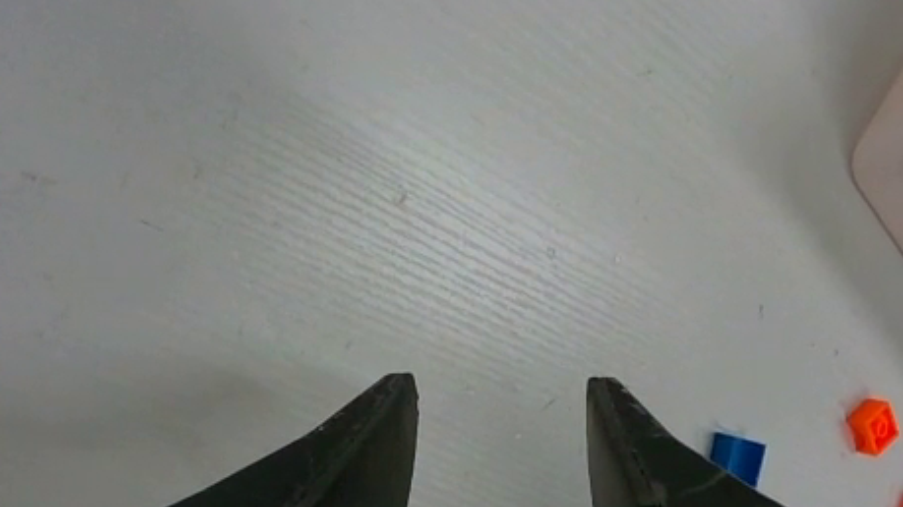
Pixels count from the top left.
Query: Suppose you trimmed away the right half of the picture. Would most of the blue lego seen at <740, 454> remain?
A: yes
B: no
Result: B
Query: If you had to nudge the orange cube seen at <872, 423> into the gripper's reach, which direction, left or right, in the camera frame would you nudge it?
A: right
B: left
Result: B
